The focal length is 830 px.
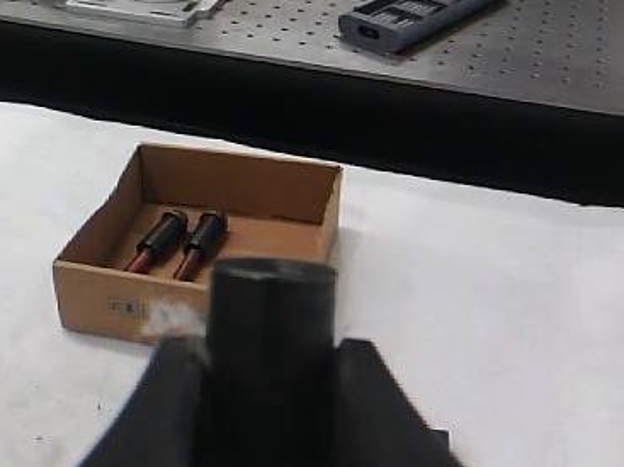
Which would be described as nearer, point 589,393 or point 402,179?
point 589,393

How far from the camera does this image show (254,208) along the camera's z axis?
59.5 cm

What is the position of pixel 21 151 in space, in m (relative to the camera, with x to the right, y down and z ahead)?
(-0.240, -0.067, 0.665)

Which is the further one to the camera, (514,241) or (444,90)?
(444,90)

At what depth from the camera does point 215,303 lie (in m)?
0.113

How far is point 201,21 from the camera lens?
755mm

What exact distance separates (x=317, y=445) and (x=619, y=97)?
2.029 feet

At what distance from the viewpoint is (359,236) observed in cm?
59.3

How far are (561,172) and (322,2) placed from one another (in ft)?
0.947

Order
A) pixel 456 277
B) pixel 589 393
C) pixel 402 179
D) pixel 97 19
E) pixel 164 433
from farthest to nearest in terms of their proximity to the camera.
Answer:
pixel 97 19
pixel 402 179
pixel 456 277
pixel 589 393
pixel 164 433

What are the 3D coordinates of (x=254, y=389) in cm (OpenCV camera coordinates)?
(-0.8, 2.0, 10.8)

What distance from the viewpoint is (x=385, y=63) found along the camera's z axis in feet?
2.275

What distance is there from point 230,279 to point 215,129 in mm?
652

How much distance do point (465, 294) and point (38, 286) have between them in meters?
0.279

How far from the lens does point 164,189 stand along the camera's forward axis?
59.6 cm

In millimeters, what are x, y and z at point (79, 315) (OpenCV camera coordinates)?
(-138, 48, 487)

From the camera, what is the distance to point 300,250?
0.572 m

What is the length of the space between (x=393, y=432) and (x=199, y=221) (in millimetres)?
502

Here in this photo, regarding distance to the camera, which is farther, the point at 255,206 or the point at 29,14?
the point at 29,14

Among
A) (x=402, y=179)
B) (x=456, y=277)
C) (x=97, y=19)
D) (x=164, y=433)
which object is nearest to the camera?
(x=164, y=433)

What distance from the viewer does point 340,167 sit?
0.569 metres

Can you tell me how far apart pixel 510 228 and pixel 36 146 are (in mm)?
385

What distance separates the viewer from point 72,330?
0.503 metres
